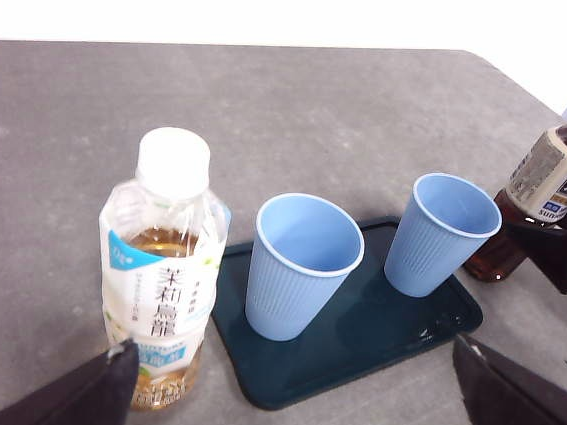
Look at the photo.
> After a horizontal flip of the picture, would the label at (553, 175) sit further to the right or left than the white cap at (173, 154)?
Left.
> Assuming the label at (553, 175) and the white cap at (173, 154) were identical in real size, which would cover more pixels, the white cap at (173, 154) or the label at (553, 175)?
The white cap.
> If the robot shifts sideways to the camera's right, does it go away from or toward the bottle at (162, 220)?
Away from.
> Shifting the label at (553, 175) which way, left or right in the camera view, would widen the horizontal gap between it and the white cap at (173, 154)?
Right.
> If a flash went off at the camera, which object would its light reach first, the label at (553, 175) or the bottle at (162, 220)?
The bottle.
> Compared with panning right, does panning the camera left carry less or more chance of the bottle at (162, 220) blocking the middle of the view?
More.
